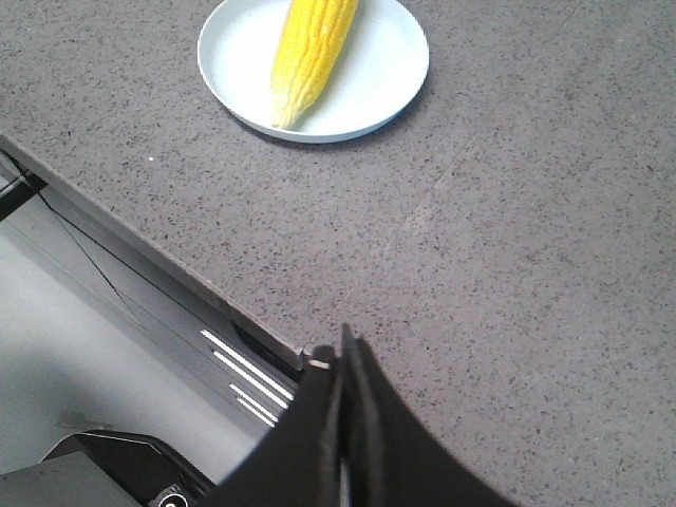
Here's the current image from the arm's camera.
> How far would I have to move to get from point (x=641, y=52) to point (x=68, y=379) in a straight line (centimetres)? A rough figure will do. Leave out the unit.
116
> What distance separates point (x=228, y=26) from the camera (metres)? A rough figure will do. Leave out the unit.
0.44
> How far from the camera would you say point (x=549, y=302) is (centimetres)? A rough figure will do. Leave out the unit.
34
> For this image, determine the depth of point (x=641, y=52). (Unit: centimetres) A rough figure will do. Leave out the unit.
47
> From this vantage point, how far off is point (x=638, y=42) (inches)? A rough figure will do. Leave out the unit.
19
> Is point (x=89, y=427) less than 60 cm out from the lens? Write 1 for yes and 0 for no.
0
